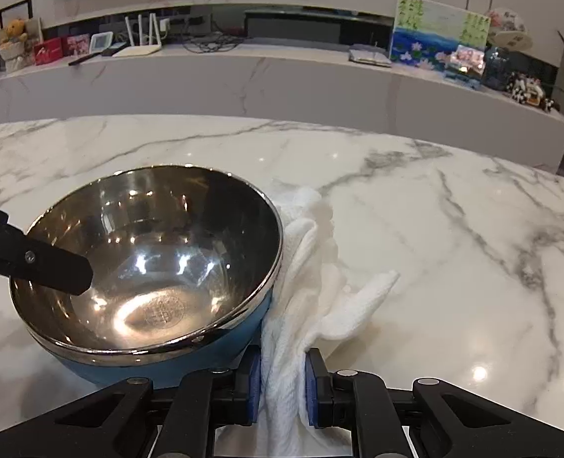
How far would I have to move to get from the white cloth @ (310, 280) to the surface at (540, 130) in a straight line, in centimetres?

The distance from the white cloth @ (310, 280) to the surface at (540, 130) is 146.9 centimetres.

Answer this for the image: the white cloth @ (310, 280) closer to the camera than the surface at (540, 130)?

Yes

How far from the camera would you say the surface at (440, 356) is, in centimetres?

Along the camera's viewing axis, the surface at (440, 356) is 19.3 centimetres out.

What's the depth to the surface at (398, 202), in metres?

The surface at (398, 202) appears at a camera distance of 0.320 metres.

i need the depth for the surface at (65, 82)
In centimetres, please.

The distance from the camera to the surface at (65, 82) is 138.2 centimetres.

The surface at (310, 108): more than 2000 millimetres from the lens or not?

No

